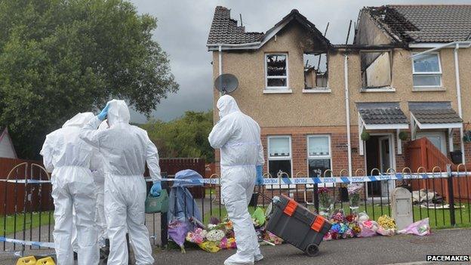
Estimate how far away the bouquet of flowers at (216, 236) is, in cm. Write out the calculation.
Opposite edges: (206, 235), (225, 235)
Real size: about 28.7 cm
Apparent size = 225 - 206 = 19 px
Focal length: about 450 px
Depth = focal length * real size / apparent size = 450 * 28.7 / 19 = 679.7 cm
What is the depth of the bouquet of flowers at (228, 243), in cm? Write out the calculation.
Opposite edges: (218, 244), (236, 243)
Real size: about 25.9 cm
Apparent size = sqrt((236 - 218)^2 + (244 - 243)^2) = 18 px
Depth = focal length * real size / apparent size = 450 * 25.9 / 18 = 647.5 cm
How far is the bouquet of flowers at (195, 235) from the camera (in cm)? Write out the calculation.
Opposite edges: (186, 236), (205, 236)
Real size: about 29.2 cm
Apparent size = 205 - 186 = 19 px
Depth = focal length * real size / apparent size = 450 * 29.2 / 19 = 691.6 cm
